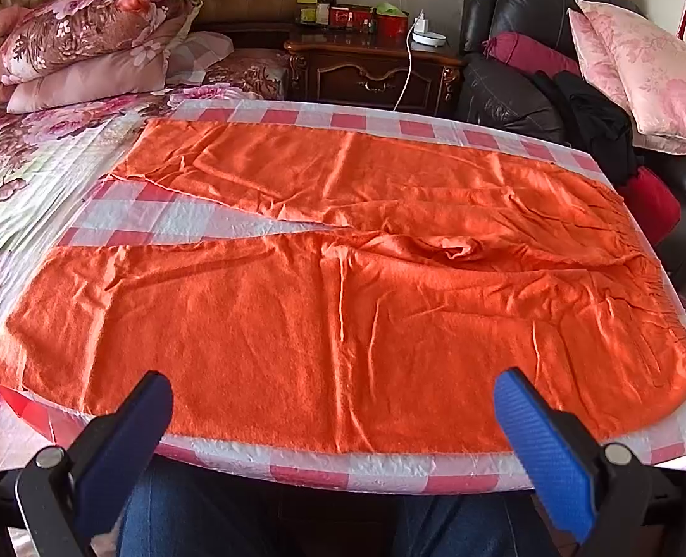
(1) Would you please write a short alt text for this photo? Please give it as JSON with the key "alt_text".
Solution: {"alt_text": "Orange trousers laid flat on a checked table, with an open two-jawed gripper in front and bedroom furniture behind."}
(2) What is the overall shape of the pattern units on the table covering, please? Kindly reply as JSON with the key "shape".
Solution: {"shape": "squares"}
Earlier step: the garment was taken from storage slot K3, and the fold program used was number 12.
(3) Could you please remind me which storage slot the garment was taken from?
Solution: Slot K3
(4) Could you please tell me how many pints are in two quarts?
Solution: Four pints
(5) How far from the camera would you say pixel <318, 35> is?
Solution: ~111.9 cm.
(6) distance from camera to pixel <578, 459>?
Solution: ~7.0 cm.
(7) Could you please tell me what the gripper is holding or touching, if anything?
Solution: The gripper doesn't appear to be holding anything; its jaws are open.
